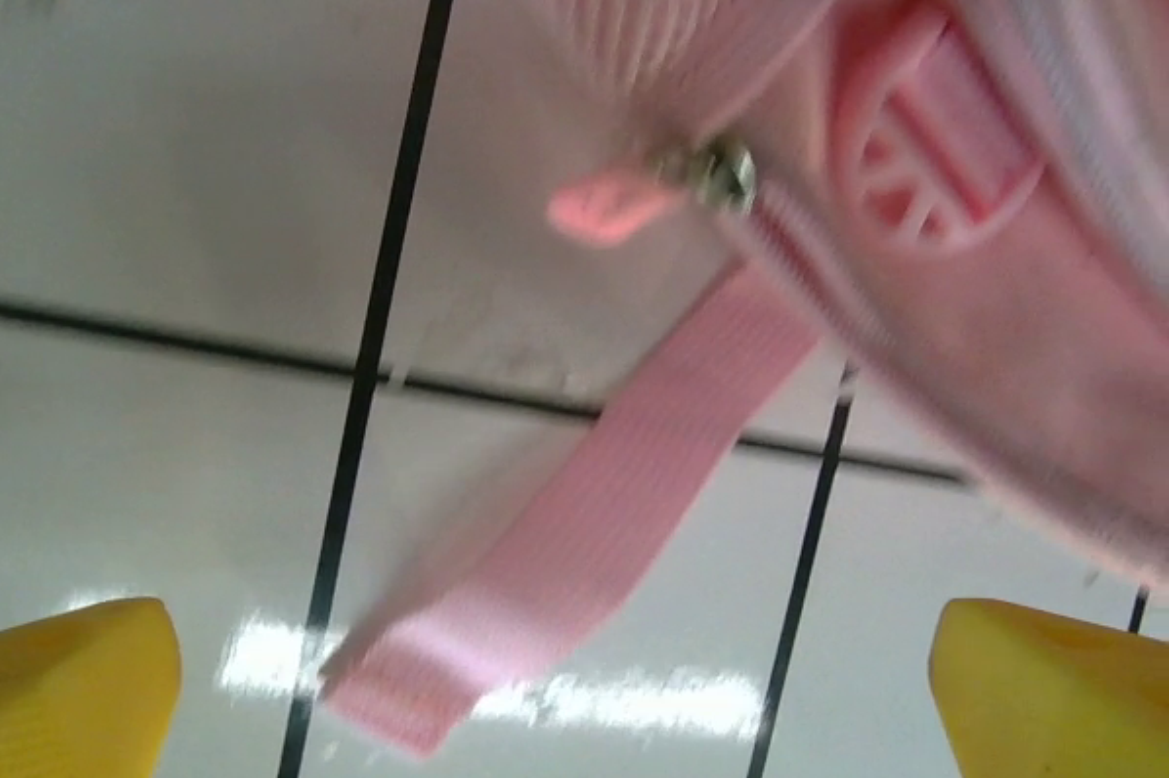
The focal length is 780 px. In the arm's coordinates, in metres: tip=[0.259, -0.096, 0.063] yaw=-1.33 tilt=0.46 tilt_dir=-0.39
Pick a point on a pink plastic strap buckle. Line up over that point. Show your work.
Pink plastic strap buckle: at (937, 167)
Where the gripper would land: (467, 510)
Error right in the image: about 0.064 m
Error up in the image: about 0.060 m
Image right, in the arm's axes = (cos(yaw), sin(yaw)) = (cos(-1.33), sin(-1.33)) = (0.238, -0.971)
Image up, in the arm's axes = (-sin(yaw), cos(yaw)) = (0.971, 0.238)
Move = error right * image right + error up * image up = 0.064 * (0.238, -0.971) + 0.060 * (0.971, 0.238) = (0.073, -0.048) m
Target = tip + move = (0.259, -0.096) + (0.073, -0.048) = (0.332, -0.144) m
Distance to move = sqrt(0.073^2 + (-0.048)^2) = 0.087 m
Lined up before moving (within 0.02 m)? 0.087 >= 0.02, so no
